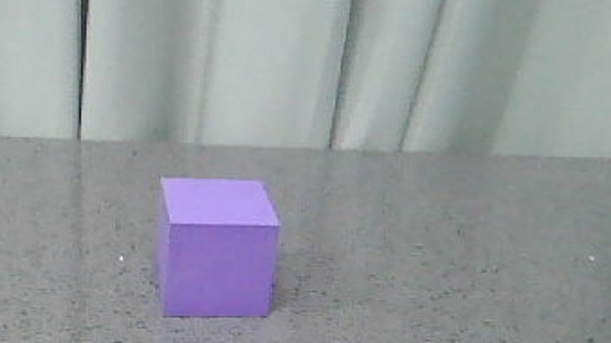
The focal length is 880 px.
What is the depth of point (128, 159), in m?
0.696
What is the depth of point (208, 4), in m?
0.688
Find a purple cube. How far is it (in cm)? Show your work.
Location: (217, 221)
Edges: (218, 179), (218, 315)
Size in pixels = 315 − 179 = 136 px
True size ≈ 8.0 cm
Distance from the camera = focal length × true size ÷ size in pixels = 880 × 8.0 ÷ 136 = 51.8 cm
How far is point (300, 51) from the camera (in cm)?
70.6
